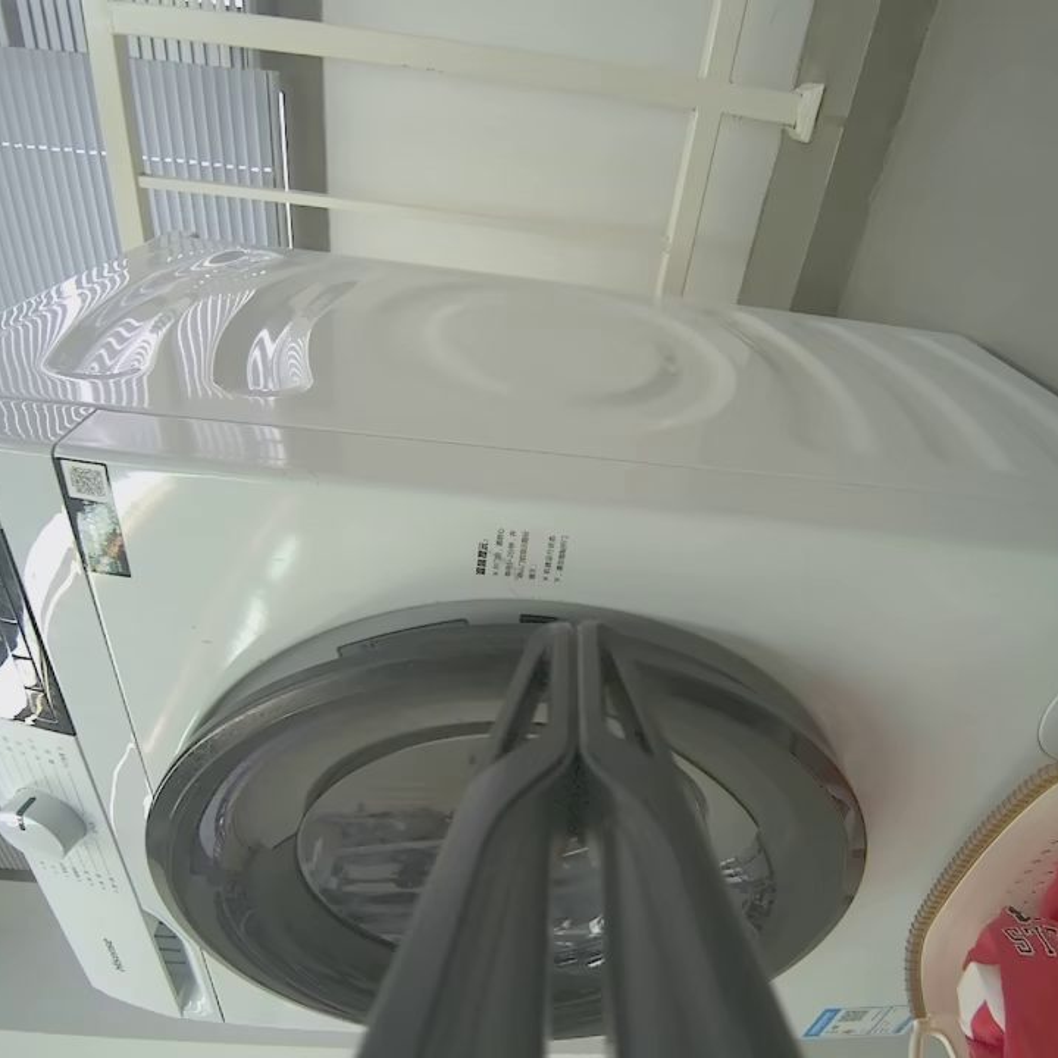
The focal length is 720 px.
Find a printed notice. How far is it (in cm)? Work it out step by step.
Location: (517, 556)
Edges: (475, 550), (567, 559)
Apparent size = sqrt((567 - 475)^2 + (559 - 550)^2) = 92 px
True size: about 4.9 cm
Distance from the camera = focal length * true size / apparent size = 720 * 4.9 / 92 = 38.3 cm
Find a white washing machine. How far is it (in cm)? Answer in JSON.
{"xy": [250, 482], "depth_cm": 36.0}
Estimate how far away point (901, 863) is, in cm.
51.3
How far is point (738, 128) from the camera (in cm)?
117.4
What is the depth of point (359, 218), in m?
1.25
